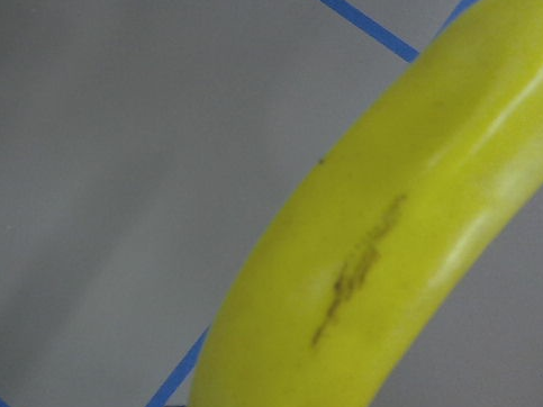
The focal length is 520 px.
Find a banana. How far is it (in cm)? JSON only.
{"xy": [388, 220], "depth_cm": 10.0}
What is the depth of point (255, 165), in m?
0.380
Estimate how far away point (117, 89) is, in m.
0.394
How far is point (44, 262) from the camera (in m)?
0.399
